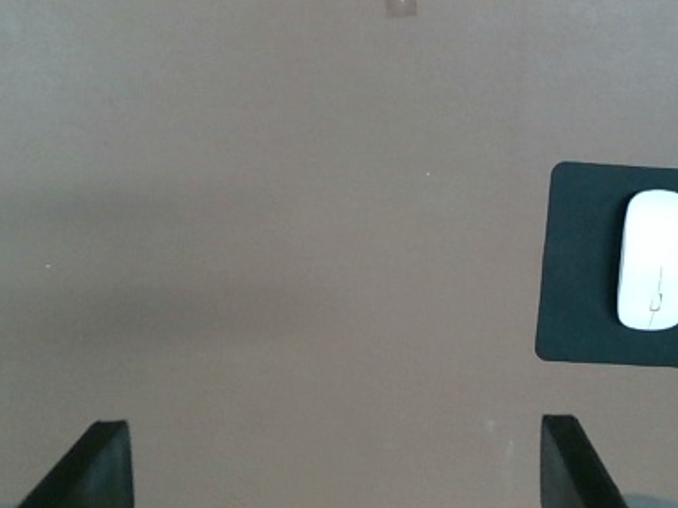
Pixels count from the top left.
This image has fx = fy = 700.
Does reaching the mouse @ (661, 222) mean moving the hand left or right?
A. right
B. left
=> A.
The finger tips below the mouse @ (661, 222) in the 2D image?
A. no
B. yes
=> B.
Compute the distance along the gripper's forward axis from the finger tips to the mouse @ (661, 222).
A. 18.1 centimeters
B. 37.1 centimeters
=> B.
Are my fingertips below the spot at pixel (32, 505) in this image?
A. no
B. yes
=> A.
